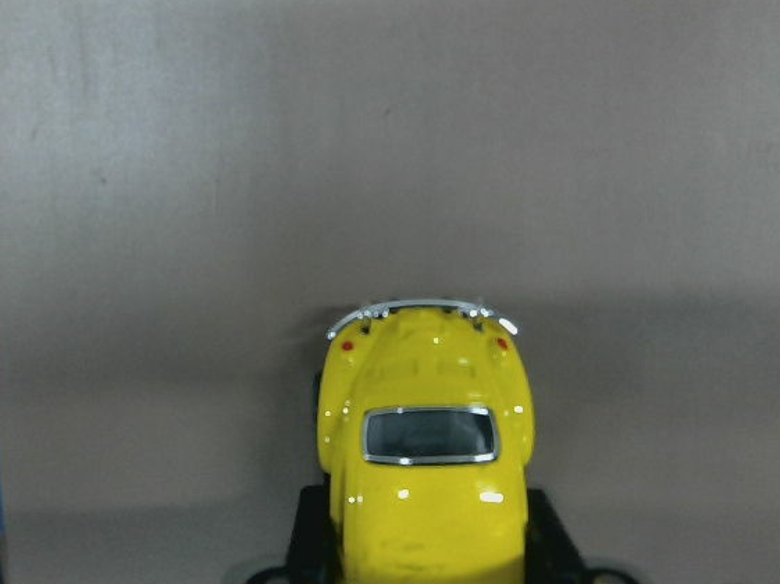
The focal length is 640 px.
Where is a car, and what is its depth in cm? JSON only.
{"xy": [423, 462], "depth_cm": 12.3}
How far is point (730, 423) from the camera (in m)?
0.152
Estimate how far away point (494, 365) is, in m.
0.135
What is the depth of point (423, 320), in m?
0.141
